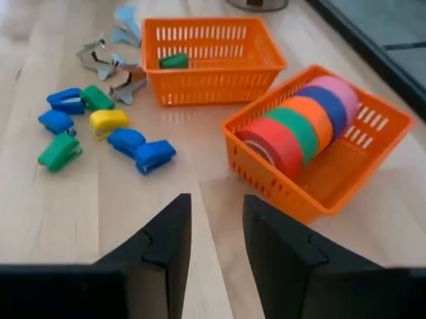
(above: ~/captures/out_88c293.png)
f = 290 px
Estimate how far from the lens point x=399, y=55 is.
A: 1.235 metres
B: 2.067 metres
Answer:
B
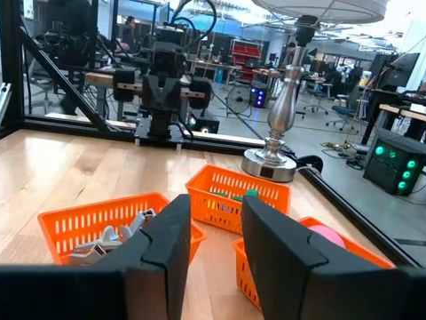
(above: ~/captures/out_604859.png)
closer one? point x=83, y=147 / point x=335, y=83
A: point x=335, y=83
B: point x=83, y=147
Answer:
B
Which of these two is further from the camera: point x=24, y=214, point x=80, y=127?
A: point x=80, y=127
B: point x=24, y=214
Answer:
A
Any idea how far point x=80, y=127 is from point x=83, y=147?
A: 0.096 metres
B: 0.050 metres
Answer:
A
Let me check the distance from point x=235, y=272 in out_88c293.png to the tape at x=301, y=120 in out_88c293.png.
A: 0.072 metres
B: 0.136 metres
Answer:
B
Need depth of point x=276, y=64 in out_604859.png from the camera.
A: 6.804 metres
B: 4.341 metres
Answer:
B
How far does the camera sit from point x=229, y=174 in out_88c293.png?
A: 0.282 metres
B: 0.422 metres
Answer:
A
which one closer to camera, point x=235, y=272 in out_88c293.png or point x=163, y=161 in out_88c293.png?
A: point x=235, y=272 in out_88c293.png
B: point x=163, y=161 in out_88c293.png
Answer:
A
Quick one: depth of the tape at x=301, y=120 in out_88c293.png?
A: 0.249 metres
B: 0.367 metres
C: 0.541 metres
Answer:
A
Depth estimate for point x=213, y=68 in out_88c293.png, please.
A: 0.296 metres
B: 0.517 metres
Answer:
A
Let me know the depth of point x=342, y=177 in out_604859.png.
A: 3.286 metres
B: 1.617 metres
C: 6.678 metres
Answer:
A
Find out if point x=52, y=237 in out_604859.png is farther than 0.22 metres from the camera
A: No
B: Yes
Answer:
B
